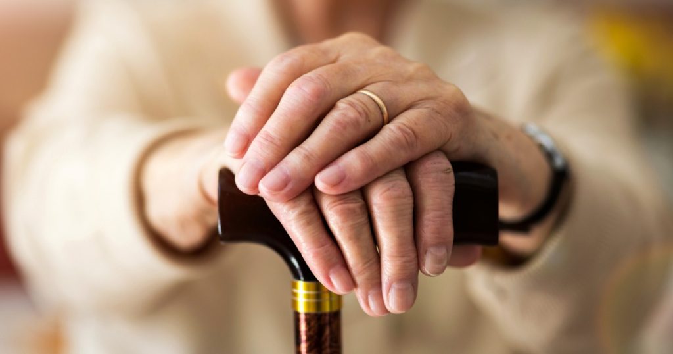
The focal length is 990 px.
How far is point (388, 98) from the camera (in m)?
0.49
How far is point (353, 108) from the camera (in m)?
0.47
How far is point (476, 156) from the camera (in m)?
0.52
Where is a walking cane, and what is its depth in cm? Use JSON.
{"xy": [304, 281], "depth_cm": 46.0}
